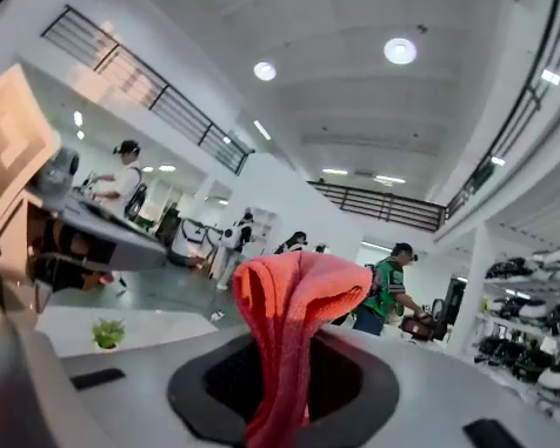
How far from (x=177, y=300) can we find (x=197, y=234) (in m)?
2.04

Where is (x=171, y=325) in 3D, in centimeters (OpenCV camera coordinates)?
(-41.7, 37.6, 55.7)

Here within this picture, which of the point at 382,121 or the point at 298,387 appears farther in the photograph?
the point at 382,121

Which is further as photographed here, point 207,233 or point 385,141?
point 385,141

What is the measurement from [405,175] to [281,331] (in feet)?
26.39

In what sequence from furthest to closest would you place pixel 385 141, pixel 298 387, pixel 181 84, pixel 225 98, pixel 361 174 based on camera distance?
pixel 361 174, pixel 385 141, pixel 225 98, pixel 181 84, pixel 298 387

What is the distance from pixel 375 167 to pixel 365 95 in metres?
3.08

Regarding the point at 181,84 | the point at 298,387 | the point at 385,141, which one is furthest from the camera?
the point at 385,141

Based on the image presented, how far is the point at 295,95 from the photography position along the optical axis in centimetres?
524.4

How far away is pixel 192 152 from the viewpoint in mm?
3969

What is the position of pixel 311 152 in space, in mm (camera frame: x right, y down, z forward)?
(1375, -3243, 7641)

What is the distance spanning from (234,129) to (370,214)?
5.18 m

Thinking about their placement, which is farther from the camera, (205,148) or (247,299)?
(205,148)

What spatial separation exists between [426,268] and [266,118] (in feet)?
23.24

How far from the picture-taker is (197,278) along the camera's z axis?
3450mm

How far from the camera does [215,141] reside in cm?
473.6

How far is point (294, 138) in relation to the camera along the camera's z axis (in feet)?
23.52

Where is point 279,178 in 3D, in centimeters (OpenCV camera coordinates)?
(-2.0, -115.9, 441.2)

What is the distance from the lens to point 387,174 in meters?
6.53

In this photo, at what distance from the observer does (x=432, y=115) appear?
3.56 m

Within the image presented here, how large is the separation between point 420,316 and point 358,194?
13.962 ft

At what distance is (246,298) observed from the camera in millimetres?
81

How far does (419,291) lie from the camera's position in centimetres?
398.7
